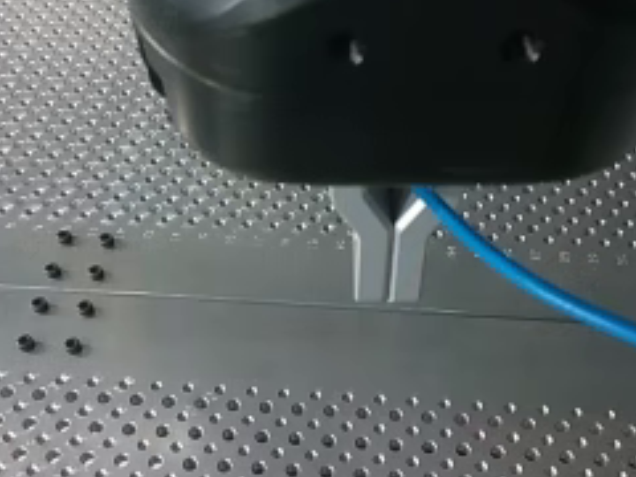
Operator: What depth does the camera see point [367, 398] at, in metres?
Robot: The camera is 0.496m from point [367, 398].
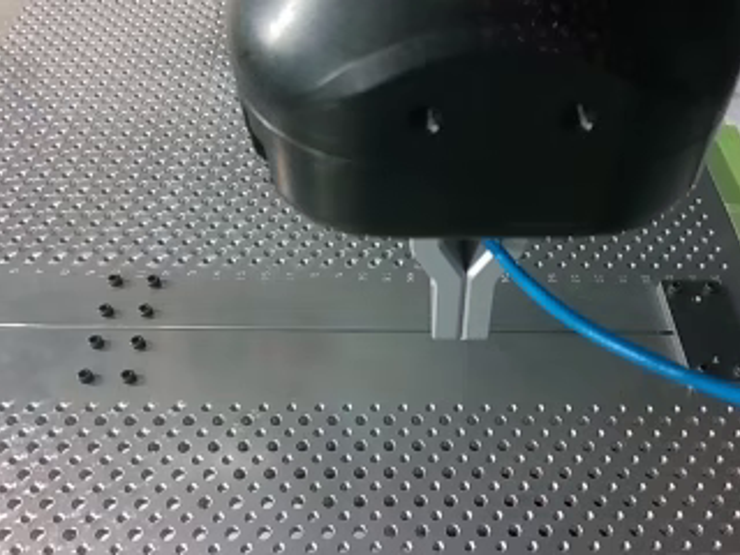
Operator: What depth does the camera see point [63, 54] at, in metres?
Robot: The camera is 0.779m from point [63, 54].
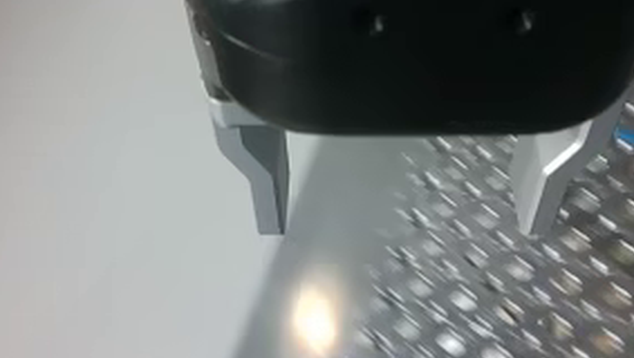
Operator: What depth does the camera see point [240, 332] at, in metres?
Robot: The camera is 0.314m from point [240, 332].
